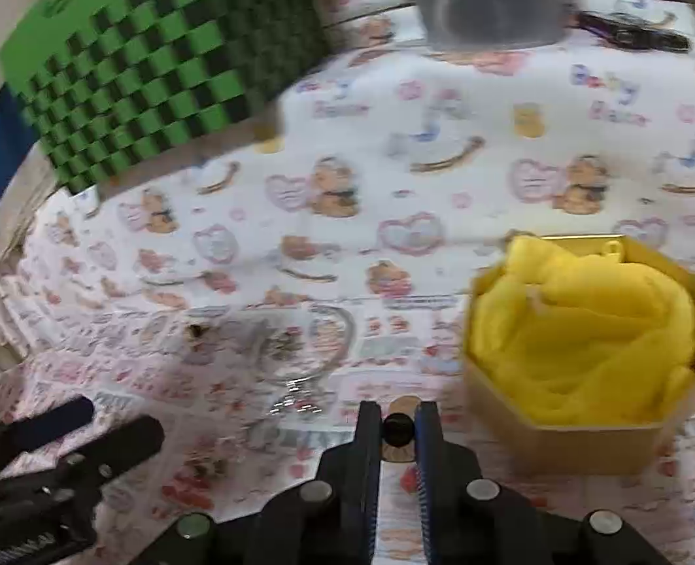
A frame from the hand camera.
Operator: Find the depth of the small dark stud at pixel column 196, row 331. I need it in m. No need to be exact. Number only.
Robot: 0.29
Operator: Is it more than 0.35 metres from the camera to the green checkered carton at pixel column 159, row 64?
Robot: No.
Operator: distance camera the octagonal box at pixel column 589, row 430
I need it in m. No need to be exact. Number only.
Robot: 0.11
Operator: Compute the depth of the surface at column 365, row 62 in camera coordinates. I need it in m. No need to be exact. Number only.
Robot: 0.19
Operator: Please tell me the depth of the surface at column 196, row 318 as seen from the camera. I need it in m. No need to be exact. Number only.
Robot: 0.31
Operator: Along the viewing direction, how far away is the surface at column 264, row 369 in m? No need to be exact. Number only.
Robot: 0.25
